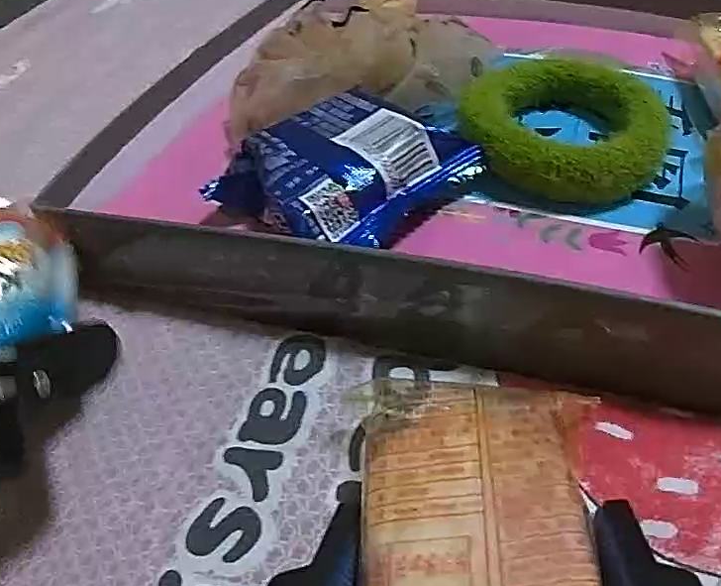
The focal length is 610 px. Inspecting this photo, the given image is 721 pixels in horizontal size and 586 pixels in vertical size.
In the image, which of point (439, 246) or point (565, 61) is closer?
point (439, 246)

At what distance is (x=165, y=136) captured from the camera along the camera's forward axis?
0.259 metres

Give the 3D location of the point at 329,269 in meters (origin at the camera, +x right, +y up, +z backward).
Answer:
(-0.008, 0.006, -0.152)

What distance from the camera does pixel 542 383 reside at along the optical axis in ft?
0.474

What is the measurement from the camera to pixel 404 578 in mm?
89

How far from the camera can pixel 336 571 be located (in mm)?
91

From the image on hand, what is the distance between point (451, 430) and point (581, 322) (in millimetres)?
40

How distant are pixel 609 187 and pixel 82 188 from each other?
195mm

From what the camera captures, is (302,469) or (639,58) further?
(639,58)

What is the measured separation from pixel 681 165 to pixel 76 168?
9.02 inches

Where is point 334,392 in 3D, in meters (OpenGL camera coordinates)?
(-0.007, -0.025, -0.157)

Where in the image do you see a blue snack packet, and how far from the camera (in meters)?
(342, 177), 0.176 meters

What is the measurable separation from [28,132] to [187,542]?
28.7 cm

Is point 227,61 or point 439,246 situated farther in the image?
point 227,61

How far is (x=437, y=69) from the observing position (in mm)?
214

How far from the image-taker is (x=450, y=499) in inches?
3.90

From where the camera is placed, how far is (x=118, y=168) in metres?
0.239

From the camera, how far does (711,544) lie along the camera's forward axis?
103 millimetres

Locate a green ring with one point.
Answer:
(562,136)
